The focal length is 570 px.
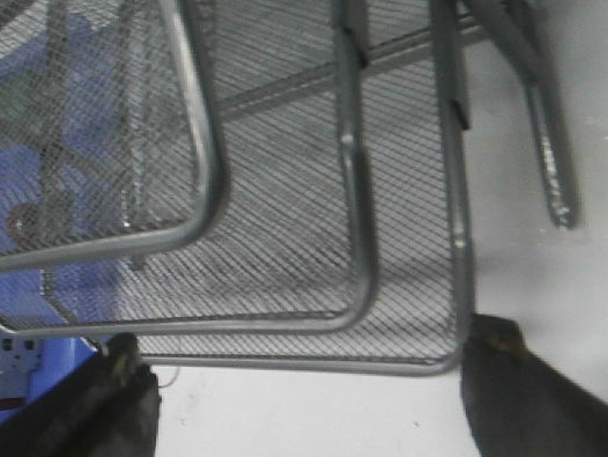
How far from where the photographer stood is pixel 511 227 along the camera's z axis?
24.3 centimetres

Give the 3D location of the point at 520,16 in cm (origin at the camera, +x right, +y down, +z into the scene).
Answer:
(8.6, -8.4, 22.7)

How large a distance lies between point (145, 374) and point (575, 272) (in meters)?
0.176

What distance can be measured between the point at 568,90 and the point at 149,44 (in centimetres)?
17.4

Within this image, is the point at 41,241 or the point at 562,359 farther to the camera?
the point at 562,359

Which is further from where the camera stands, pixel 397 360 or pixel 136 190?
pixel 397 360

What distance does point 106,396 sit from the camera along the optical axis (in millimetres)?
95

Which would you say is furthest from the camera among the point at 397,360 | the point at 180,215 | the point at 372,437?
the point at 372,437

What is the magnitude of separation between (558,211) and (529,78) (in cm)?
5.3

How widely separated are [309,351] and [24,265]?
0.156 meters

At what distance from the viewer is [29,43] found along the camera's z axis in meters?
0.205

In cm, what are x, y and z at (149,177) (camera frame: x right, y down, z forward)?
(-3.9, -1.3, 14.3)

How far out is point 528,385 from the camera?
88 mm

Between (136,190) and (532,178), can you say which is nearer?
(136,190)

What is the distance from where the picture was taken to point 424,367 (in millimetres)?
210

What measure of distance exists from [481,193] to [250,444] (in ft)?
0.594

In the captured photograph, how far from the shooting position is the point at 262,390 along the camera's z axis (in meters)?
0.314

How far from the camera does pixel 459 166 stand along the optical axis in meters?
0.184

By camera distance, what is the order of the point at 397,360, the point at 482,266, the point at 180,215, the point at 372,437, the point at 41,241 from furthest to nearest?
the point at 372,437
the point at 482,266
the point at 397,360
the point at 41,241
the point at 180,215

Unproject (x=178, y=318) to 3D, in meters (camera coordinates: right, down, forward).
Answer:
(-0.048, 0.034, 0.217)

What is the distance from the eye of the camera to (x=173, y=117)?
140mm

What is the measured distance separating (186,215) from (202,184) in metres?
0.012

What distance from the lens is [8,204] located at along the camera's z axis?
0.196 metres
